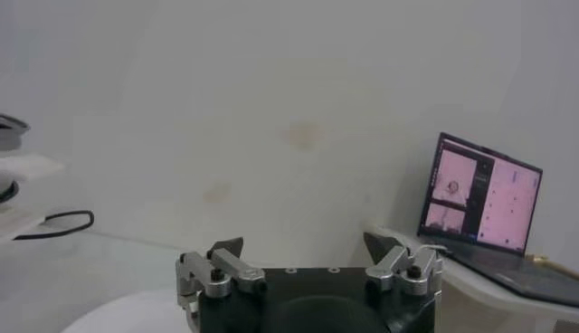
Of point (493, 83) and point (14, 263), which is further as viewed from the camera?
point (493, 83)

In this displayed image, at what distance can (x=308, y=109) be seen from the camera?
0.67 m

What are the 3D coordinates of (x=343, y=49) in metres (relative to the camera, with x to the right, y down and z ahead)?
(0.114, -0.273, 0.676)

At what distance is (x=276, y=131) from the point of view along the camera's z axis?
26.19 inches

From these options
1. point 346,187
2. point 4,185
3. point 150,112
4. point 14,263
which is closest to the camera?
point 4,185

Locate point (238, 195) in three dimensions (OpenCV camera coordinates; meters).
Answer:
(-0.120, 0.057, 0.663)

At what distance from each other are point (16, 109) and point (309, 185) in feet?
1.98

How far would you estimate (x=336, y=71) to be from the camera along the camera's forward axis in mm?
679

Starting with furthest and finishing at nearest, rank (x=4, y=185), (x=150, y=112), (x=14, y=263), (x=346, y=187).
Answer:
(x=346, y=187)
(x=150, y=112)
(x=14, y=263)
(x=4, y=185)

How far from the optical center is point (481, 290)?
421 millimetres

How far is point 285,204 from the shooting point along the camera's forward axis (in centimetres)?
68.6

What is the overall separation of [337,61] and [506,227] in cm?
57.5

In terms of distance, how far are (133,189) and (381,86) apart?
594mm

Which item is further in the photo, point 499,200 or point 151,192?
point 499,200

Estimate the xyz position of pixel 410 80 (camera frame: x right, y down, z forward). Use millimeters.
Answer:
(281, -215, 716)

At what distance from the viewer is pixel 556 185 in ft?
2.74

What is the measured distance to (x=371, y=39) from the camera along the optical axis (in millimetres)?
687

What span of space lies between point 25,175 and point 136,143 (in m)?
0.35

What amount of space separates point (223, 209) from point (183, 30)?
0.38m

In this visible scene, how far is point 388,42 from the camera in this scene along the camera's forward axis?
696mm

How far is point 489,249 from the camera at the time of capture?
28.29 inches

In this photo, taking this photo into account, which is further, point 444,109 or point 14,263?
point 444,109

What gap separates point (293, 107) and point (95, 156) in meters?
0.42
